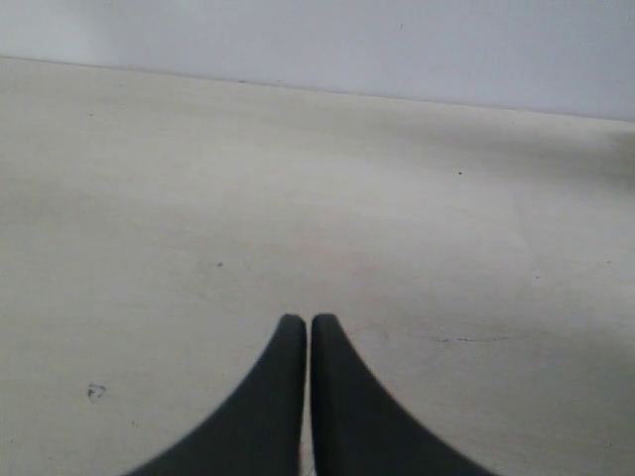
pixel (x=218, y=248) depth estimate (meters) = 0.393
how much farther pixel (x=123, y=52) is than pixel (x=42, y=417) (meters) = 0.412
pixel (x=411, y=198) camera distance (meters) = 0.460
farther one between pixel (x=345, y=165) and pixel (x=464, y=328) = pixel (x=345, y=165)
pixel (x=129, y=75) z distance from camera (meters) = 0.680
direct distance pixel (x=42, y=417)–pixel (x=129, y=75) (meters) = 0.520
